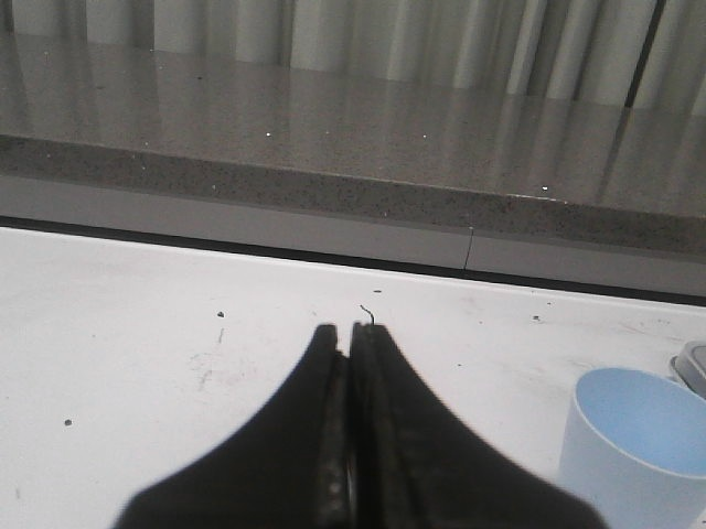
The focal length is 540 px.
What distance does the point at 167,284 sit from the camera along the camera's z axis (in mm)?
483

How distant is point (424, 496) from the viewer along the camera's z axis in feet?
0.199

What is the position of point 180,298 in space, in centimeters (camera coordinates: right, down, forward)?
(-14.9, 5.0, 46.5)

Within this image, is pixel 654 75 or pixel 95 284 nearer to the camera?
pixel 95 284

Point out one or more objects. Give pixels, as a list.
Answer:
- cup [639, 446]

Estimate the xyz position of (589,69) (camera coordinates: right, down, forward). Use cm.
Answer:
(47.5, -34.3, 109.9)

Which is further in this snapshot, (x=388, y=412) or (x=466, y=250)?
(x=466, y=250)

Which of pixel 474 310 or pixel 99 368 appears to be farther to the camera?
pixel 474 310

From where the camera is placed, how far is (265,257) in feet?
1.809

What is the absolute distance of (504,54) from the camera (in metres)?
1.093

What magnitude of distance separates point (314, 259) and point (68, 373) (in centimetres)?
25.4

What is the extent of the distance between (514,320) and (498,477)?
17.67 inches

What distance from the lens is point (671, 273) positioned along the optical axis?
0.545 m

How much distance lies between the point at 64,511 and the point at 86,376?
0.107m

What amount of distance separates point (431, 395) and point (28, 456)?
0.303m

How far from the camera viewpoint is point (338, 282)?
20.41 inches

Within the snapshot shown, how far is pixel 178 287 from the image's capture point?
48.1 cm

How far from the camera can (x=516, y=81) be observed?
1.089 metres
